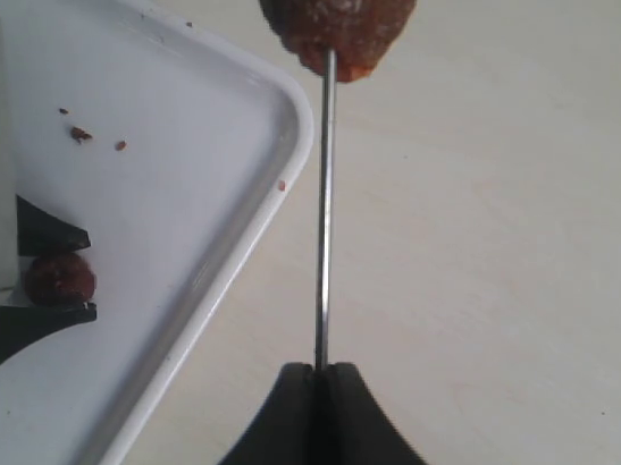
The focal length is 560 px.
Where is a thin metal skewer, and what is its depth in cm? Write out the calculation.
Position in the image: (330, 77)
Edges: (320, 370), (330, 50)
Size in pixels = √((330 - 320)² + (370 - 50)²) = 320 px
Physical size ≈ 6.1 cm
Depth = focal length × physical size / size in pixels = 560 × 6.1 / 320 = 10.7 cm
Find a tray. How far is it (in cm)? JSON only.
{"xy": [176, 208], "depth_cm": 23.1}
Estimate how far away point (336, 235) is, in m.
0.224
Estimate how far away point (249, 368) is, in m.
0.218
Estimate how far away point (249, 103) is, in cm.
23.6
